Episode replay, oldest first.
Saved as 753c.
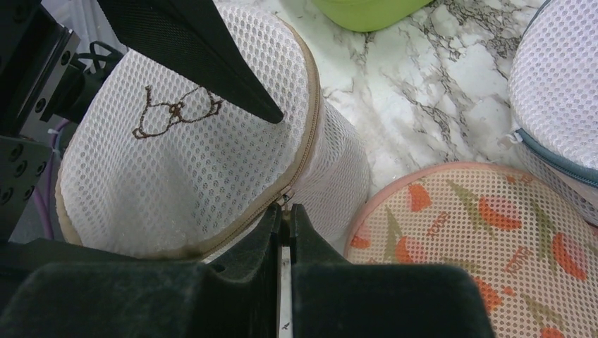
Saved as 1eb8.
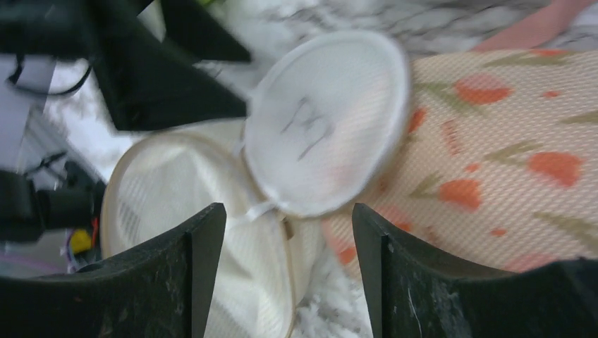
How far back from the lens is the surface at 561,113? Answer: Approximately 0.154 metres
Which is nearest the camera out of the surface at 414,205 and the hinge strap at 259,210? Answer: The surface at 414,205
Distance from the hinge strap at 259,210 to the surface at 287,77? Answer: Approximately 0.122 metres
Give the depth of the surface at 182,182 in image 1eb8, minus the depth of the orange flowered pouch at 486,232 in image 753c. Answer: 0.045 metres
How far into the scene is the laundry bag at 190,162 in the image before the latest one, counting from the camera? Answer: Approximately 0.148 metres
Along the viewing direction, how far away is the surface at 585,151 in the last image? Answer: Approximately 0.143 metres
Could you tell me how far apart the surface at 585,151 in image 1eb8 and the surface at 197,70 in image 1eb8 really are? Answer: Approximately 0.210 metres
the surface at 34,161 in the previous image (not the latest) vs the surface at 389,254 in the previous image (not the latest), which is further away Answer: The surface at 389,254 in the previous image (not the latest)
